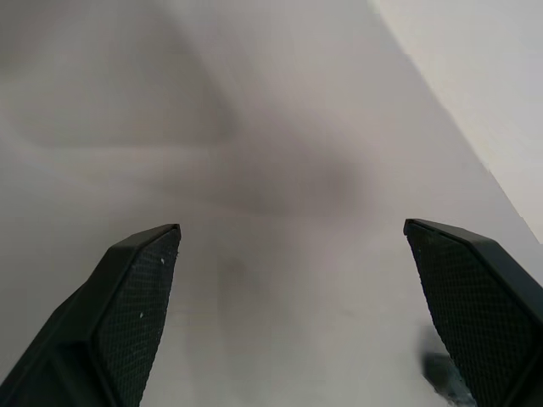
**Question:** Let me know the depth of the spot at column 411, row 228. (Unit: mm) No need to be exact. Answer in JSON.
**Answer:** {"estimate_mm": 100}

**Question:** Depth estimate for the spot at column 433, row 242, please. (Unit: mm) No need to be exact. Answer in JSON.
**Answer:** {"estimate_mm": 87}

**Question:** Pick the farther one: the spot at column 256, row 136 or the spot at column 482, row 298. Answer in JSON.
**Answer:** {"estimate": "spot at column 256, row 136"}

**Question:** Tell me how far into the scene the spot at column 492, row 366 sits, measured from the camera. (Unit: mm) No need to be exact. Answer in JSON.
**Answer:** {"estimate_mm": 64}

